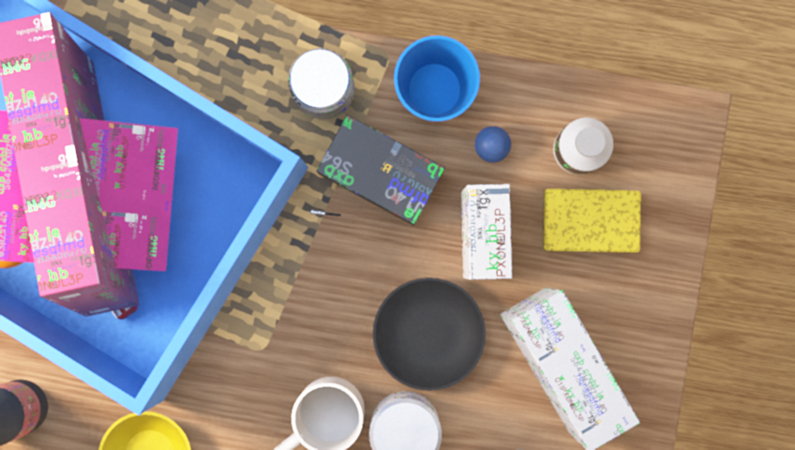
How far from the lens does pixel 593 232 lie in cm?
179.2

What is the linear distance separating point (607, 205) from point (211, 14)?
1.569 feet

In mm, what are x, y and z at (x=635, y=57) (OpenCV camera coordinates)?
(376, -265, 2643)

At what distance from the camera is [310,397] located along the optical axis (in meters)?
1.814

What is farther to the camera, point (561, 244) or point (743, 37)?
point (743, 37)

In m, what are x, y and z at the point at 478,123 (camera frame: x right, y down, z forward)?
(0.089, -0.111, 1.825)

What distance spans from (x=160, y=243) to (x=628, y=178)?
51.5cm

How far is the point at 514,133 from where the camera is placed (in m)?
1.825

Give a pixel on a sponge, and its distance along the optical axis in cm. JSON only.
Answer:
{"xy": [592, 220], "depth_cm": 179.2}

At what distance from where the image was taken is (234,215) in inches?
71.61

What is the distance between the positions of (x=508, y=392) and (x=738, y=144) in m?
0.972

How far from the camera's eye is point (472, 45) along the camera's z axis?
8.673 ft

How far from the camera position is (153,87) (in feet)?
5.979

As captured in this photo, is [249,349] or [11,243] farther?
[249,349]

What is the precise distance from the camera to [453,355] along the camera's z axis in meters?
1.814

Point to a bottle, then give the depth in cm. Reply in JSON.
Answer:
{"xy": [583, 146], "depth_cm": 171.1}

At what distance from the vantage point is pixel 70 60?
1.661 meters

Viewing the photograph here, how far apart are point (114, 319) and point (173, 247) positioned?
0.332 feet

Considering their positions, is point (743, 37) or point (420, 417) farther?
point (743, 37)
